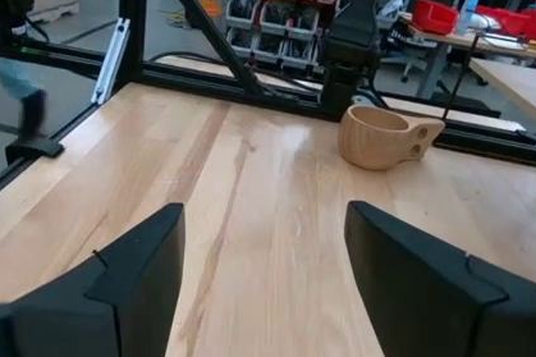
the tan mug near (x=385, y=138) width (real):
3.3 inches.
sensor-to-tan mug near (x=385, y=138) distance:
21.0 inches.
